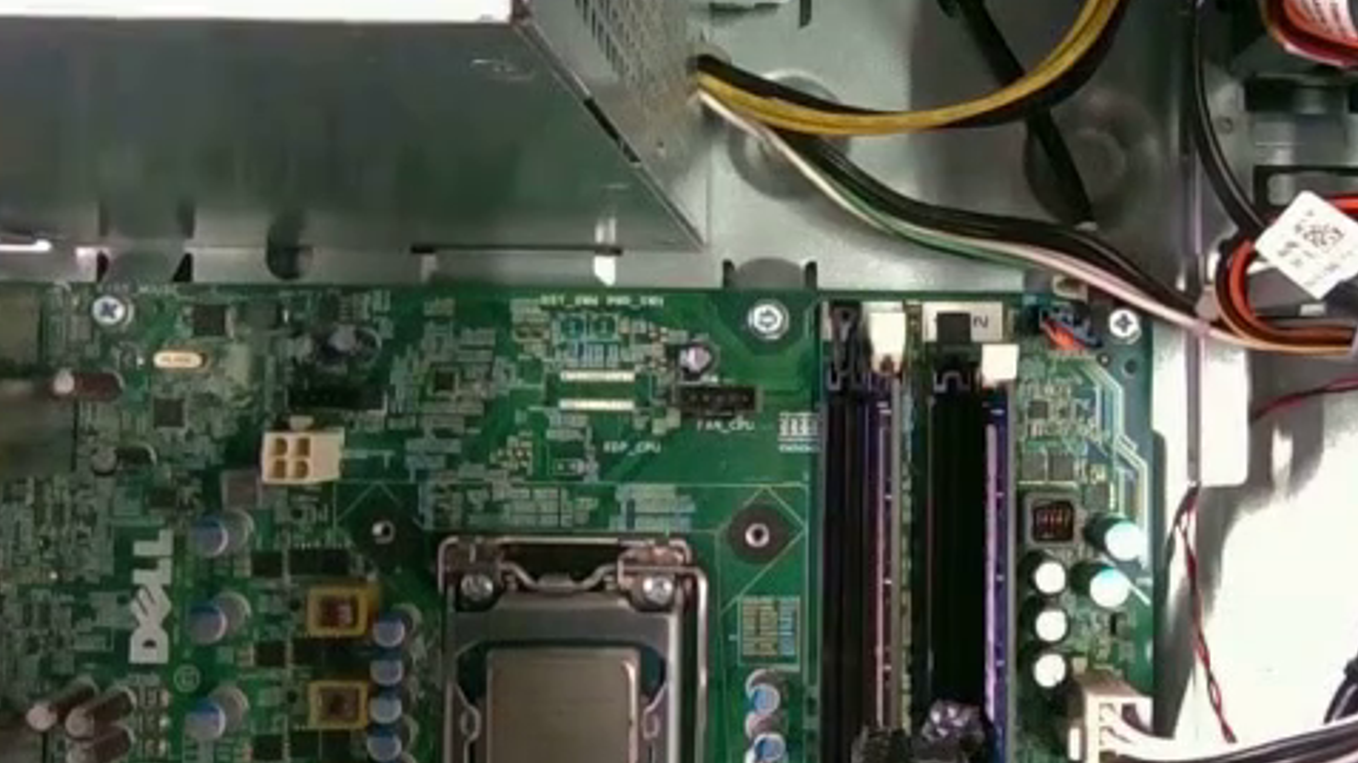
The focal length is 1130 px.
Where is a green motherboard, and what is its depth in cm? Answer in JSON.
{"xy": [399, 613], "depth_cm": 22.1}
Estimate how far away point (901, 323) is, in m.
0.220
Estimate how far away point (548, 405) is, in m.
0.228
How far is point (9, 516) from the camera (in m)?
0.224
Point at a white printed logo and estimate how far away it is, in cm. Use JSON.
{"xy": [152, 576], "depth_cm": 22.4}
